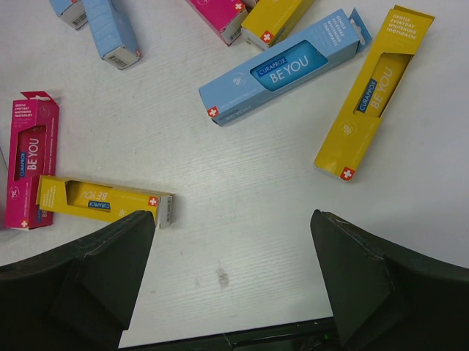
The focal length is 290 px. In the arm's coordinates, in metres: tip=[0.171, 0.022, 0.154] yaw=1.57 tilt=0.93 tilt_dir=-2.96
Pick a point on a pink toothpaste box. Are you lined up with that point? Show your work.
Pink toothpaste box: pixel (34, 118)
Where the gripper would land if lowered straight down: (265, 197)
Offset right in the image ≈ -0.278 m
Offset up in the image ≈ 0.095 m
Image right, in the arm's axes = (cos(yaw), sin(yaw)) = (cos(1.57), sin(1.57)) = (0.001, 1.000)
Image up, in the arm's axes = (-sin(yaw), cos(yaw)) = (-1.000, 0.001)
Move = offset right × image right + offset up × image up = -0.278 × (0.001, 1.000) + 0.095 × (-1.000, 0.001) = (-0.095, -0.278) m
Goal = tip + move = (0.171, 0.022) + (-0.095, -0.278) = (0.076, -0.256) m
Distance to move = √((-0.095)² + (-0.278)²) = 0.294 m
Lined up (within 0.02 m)? 0.294 ≥ 0.02, so no
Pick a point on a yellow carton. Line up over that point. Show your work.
Yellow carton: pixel (404, 28)
Where the gripper would land if lowered straight down: (265, 197)
Offset right in the image ≈ 0.128 m
Offset up in the image ≈ 0.152 m
Image right, in the arm's axes = (cos(yaw), sin(yaw)) = (cos(1.57), sin(1.57)) = (0.001, 1.000)
Image up, in the arm's axes = (-sin(yaw), cos(yaw)) = (-1.000, 0.001)
Move = offset right × image right + offset up × image up = 0.128 × (0.001, 1.000) + 0.152 × (-1.000, 0.001) = (-0.152, 0.128) m
Goal = tip + move = (0.171, 0.022) + (-0.152, 0.128) = (0.019, 0.150) m
Distance to move = √((-0.152)² + 0.128²) = 0.199 m
Lined up before the move (within 0.02 m)? 0.199 ≥ 0.02, so no
